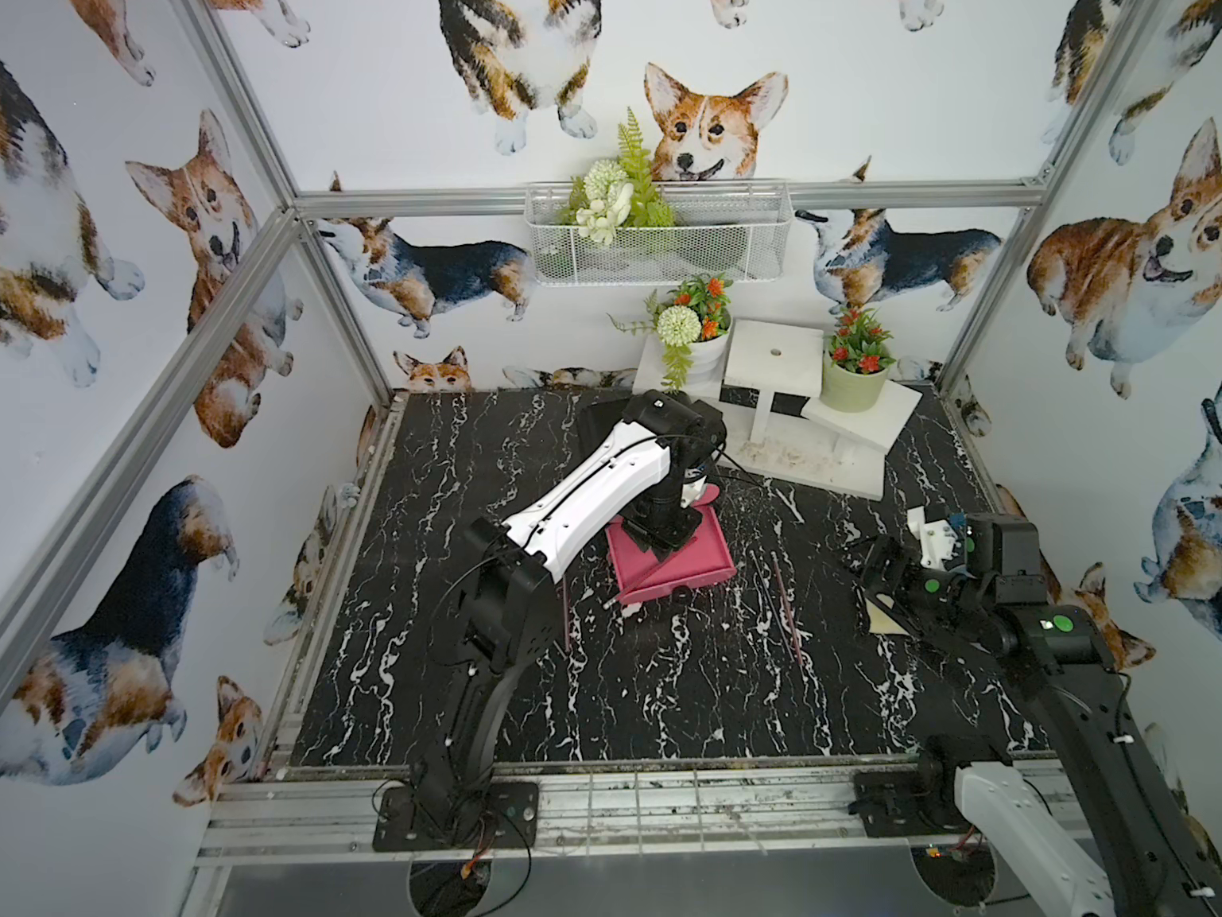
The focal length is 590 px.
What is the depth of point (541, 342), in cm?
119.0
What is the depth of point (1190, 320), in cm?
73.7
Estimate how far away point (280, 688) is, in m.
0.91
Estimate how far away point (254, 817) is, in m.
0.76
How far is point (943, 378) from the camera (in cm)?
126.2
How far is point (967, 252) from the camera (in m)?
1.06
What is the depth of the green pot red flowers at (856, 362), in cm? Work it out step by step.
Physical size ≈ 9.6 cm
Edges: (825, 352), (886, 371)
Size in the image = √((886 - 825)² + (371 - 352)²) = 64 px
Depth = focal length × physical size / size in the image = 590 × 9.6 / 64 = 88.5 cm
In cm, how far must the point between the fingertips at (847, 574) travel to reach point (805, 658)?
19.4
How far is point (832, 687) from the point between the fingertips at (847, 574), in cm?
20.7
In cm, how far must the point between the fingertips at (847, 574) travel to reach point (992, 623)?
22.2
